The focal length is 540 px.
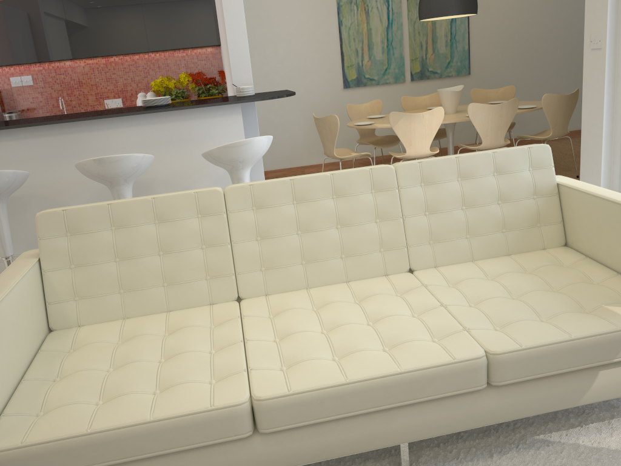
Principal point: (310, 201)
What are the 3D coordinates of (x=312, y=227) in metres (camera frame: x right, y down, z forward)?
(0.01, 0.12, 2.39)

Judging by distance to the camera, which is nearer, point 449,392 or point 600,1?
point 449,392

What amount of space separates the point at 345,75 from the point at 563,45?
3055mm

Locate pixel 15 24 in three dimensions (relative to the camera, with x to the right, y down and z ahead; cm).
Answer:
(-316, -189, 574)

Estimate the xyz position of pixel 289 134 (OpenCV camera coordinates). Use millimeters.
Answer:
(-269, -858, 6895)

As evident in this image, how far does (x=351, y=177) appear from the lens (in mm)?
2425

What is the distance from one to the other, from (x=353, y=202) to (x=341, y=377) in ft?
2.97

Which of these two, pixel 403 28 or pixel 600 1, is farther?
pixel 403 28

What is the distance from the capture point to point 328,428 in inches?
67.9

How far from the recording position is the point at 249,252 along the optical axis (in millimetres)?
2343

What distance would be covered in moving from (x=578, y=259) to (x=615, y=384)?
670 millimetres

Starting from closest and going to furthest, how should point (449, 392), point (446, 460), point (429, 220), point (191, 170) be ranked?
point (449, 392), point (446, 460), point (429, 220), point (191, 170)

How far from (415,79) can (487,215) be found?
482 cm

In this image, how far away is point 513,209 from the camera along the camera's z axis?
2.53 meters

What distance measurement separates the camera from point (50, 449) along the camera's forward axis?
5.09 feet

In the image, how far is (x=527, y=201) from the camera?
8.35 ft

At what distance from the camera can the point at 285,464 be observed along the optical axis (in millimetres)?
1726

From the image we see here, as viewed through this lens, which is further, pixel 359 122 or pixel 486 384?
pixel 359 122

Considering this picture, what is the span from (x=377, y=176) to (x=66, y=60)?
5.15m

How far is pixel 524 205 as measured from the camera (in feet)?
8.32

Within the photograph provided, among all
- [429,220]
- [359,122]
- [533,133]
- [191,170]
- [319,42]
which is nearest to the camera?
[429,220]

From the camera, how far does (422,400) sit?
5.72ft

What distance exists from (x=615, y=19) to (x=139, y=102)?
15.8 feet
